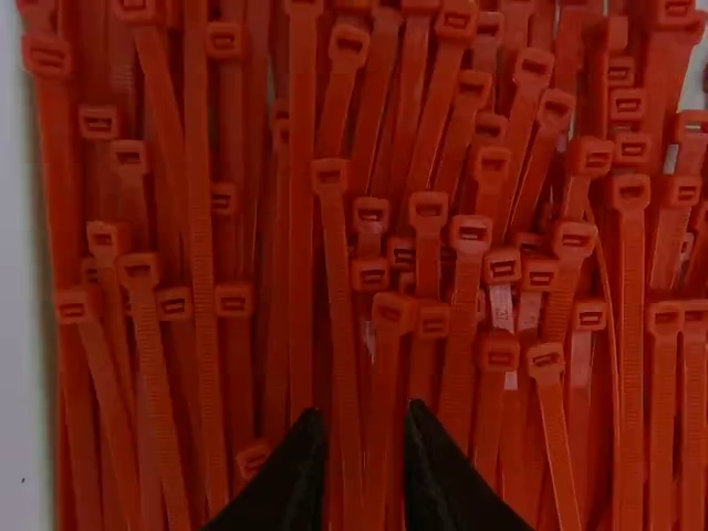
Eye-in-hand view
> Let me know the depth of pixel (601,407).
4.5 inches.
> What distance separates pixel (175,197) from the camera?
4.1 inches.
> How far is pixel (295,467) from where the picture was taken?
2.8 inches.
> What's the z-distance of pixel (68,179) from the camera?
4.0 inches.
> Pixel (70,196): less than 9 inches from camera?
Yes.
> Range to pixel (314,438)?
3.1 inches.
